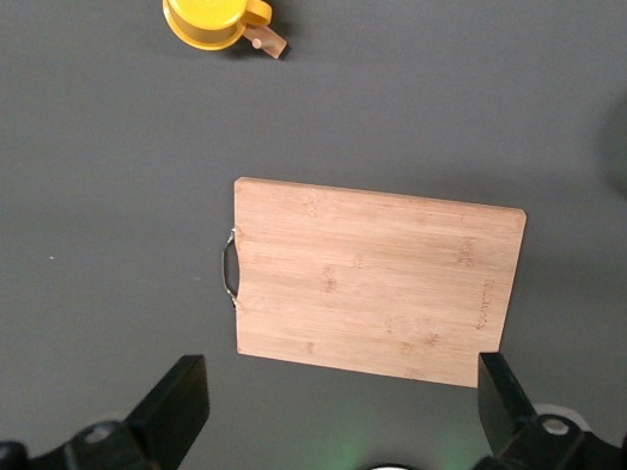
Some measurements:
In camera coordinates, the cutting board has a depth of 55.2 cm.
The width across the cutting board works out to 32.3 cm.
